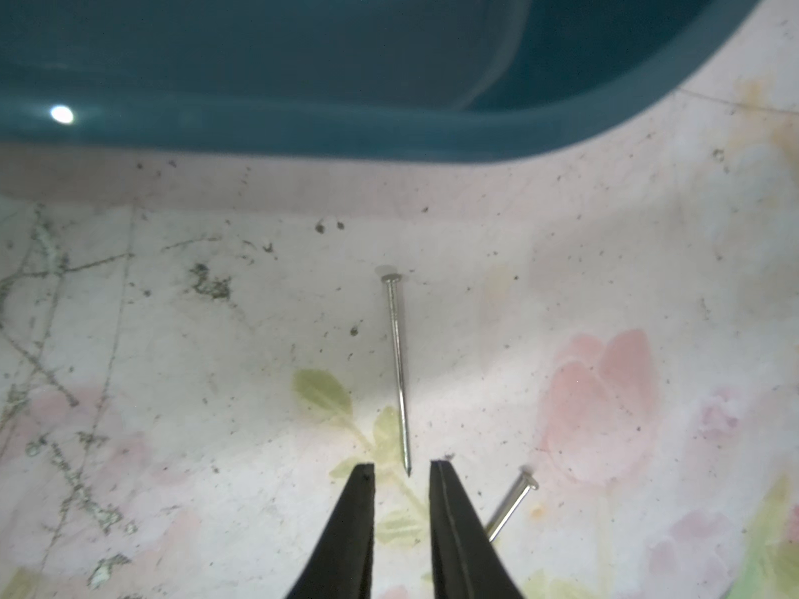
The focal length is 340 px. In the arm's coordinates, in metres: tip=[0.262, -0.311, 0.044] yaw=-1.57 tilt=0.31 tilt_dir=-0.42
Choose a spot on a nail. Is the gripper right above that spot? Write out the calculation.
Nail: at (398, 374)
Where the gripper would land: (393, 422)
Offset right in the picture ~ 0.002 m
Offset up in the picture ~ 0.017 m
Picture right, in the arm's axes = (cos(yaw), sin(yaw)) = (cos(-1.57), sin(-1.57)) = (0.001, -1.000)
Picture up, in the arm's axes = (-sin(yaw), cos(yaw)) = (1.000, 0.001)
Move = offset right * picture right + offset up * picture up = 0.002 * (0.001, -1.000) + 0.017 * (1.000, 0.001) = (0.017, -0.002) m
New position = tip + move = (0.262, -0.311) + (0.017, -0.002) = (0.279, -0.313) m
Distance to move = sqrt(0.017**2 + (-0.002)**2) = 0.017 m
Lined up (within 0.02 m)? 0.017 < 0.02, so yes
